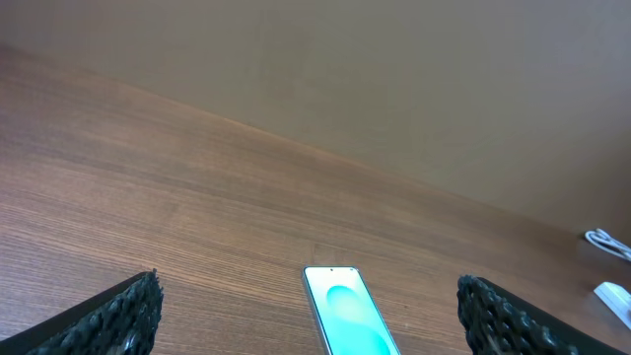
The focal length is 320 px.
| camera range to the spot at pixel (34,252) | 0.25 meters |
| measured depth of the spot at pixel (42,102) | 0.42 meters |
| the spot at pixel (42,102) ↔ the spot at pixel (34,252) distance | 0.27 meters |
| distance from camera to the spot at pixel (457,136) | 0.63 meters |
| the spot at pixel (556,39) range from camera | 0.55 meters |
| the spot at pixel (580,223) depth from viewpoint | 0.77 meters |
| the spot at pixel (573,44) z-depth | 0.55 meters |
